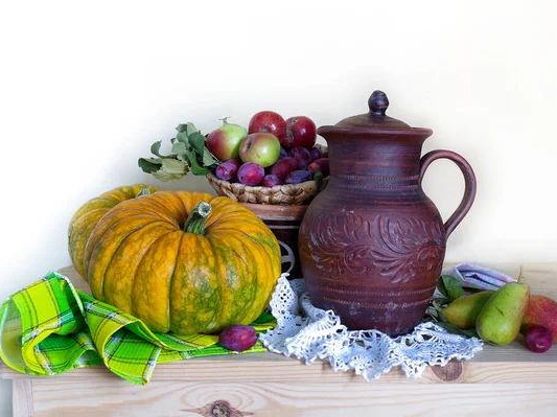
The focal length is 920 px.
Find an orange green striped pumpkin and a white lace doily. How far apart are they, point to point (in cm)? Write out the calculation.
Orange green striped pumpkin: at (183, 262), depth ≈ 111.8 cm
White lace doily: at (361, 344), depth ≈ 115.6 cm
Offset across the image ≈ 24.3 cm
Depth offset = 115.6 − 111.8 = 3.8 cm
Distance = √(offset across the image² + depth offset²) = √(24.3² + 3.8²) = 24.6 cm
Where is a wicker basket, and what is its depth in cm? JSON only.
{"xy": [265, 192], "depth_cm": 128.8}
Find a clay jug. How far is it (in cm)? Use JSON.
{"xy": [376, 223], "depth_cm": 113.9}
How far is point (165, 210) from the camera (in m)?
1.22
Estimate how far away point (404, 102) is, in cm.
154.8
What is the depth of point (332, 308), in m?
1.18
